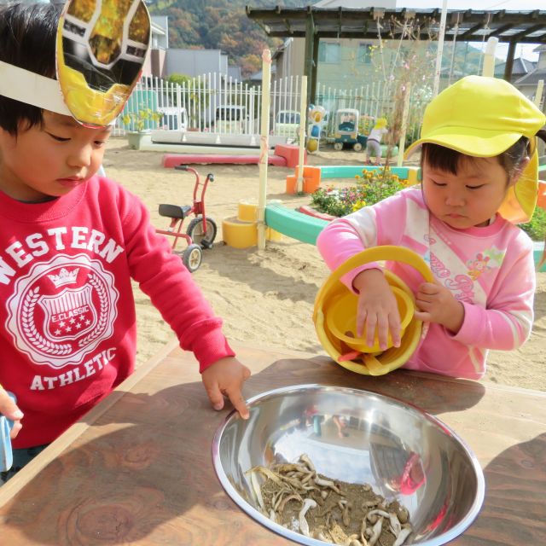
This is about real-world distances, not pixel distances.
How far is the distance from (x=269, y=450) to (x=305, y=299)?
2803 mm

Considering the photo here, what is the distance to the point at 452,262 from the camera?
1.26m

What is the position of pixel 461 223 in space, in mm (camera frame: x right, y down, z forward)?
(447, -116, 1188)

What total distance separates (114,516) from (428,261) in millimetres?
928

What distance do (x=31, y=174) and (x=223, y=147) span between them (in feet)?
36.8

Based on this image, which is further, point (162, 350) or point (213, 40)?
point (213, 40)

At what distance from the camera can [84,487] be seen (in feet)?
2.25

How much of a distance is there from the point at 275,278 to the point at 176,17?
61776 mm

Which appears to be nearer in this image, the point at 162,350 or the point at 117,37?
the point at 117,37

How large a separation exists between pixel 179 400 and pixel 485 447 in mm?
539

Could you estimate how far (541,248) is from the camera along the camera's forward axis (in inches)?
152

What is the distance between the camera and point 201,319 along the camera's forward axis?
105 centimetres

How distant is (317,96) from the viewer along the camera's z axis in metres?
16.1

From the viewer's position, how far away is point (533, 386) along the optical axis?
2.63 metres

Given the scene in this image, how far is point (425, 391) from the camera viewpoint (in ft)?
3.31

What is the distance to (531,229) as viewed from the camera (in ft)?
15.8

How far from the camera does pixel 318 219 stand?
4473 millimetres

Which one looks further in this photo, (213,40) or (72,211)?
(213,40)

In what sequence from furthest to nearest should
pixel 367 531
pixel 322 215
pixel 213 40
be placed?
pixel 213 40 > pixel 322 215 > pixel 367 531

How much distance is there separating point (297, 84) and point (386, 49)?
663 centimetres

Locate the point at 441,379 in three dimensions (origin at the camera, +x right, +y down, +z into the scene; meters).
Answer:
(0.35, 0.22, 1.06)

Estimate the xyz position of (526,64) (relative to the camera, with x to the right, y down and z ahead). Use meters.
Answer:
(15.15, -12.45, 30.00)

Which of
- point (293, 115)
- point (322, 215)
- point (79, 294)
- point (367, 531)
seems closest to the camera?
point (367, 531)
